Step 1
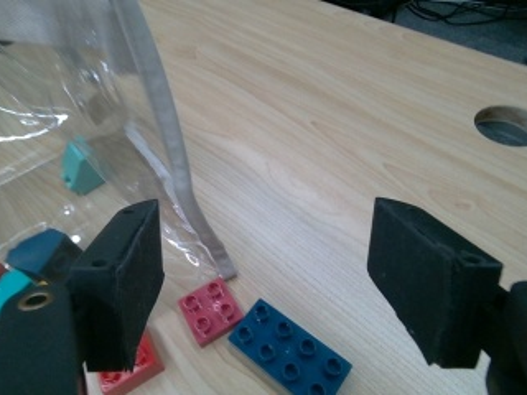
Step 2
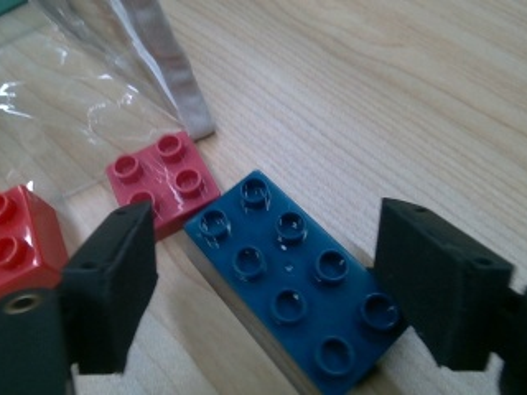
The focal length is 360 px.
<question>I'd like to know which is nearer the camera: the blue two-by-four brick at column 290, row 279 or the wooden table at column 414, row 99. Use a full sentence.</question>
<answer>Comparing the blue two-by-four brick at column 290, row 279 with the wooden table at column 414, row 99, the nearer to the camera is the blue two-by-four brick.</answer>
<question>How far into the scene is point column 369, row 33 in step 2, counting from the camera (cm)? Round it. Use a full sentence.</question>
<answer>Point column 369, row 33 in step 2 is at a depth of 16 cm.</answer>
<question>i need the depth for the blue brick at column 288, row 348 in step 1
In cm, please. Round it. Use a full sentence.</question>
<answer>The z-distance from the camera to the blue brick at column 288, row 348 in step 1 is 20 cm.</answer>
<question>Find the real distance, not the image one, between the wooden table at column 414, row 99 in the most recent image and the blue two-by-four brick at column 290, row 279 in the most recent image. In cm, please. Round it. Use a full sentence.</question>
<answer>In the real scene, the wooden table at column 414, row 99 in the most recent image and the blue two-by-four brick at column 290, row 279 in the most recent image are separated by 9 cm, point to point.</answer>
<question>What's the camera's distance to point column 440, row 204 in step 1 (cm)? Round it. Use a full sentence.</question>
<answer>Looking through the camera, point column 440, row 204 in step 1 is about 26 cm away.</answer>
